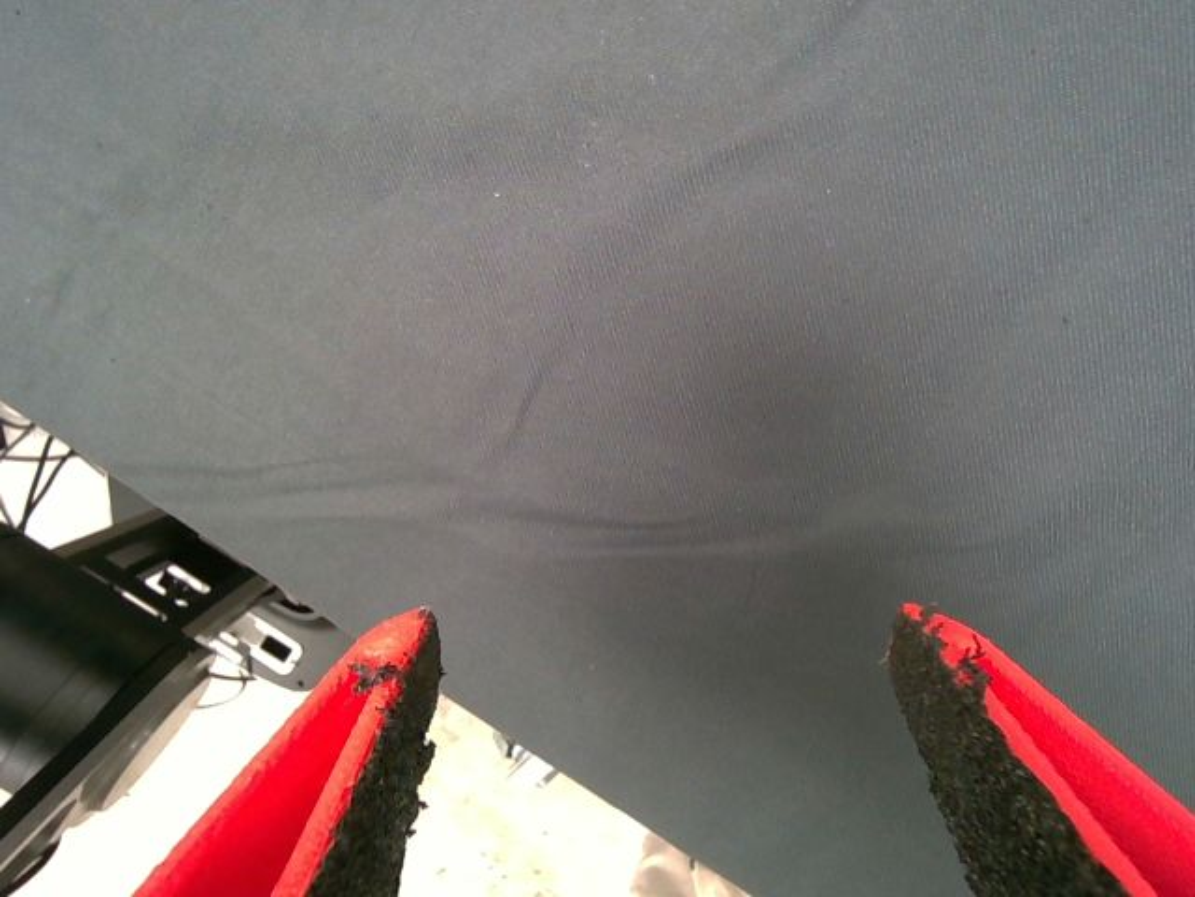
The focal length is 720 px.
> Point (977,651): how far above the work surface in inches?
4.1 inches
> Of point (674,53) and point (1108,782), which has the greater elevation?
point (1108,782)
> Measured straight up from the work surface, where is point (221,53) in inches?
0.0 inches
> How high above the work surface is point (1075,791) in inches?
4.7 inches
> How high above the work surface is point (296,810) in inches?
5.1 inches
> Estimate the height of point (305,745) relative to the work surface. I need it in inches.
4.9 inches
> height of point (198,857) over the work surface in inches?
5.4 inches
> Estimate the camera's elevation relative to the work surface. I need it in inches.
7.0 inches
